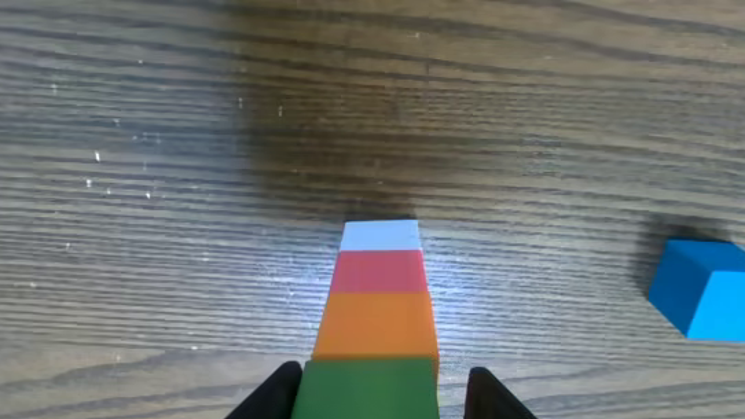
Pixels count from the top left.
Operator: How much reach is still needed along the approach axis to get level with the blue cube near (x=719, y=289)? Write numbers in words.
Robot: five centimetres
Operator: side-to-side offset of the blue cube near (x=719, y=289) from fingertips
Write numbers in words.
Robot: eleven centimetres to the right
